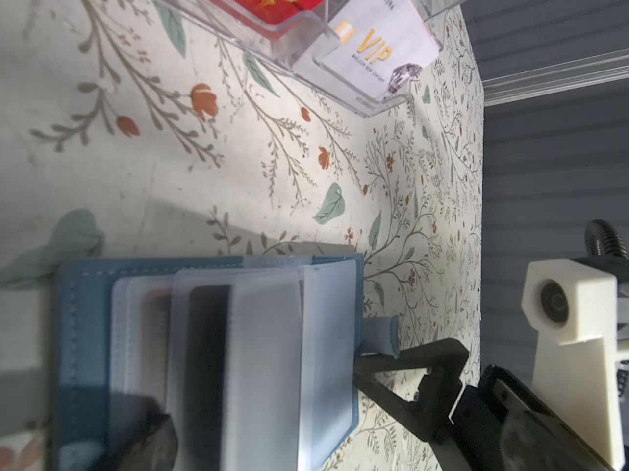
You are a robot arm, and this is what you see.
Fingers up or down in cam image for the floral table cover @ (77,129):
up
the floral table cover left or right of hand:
left
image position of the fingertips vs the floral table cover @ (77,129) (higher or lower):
lower
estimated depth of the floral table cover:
0.09 m
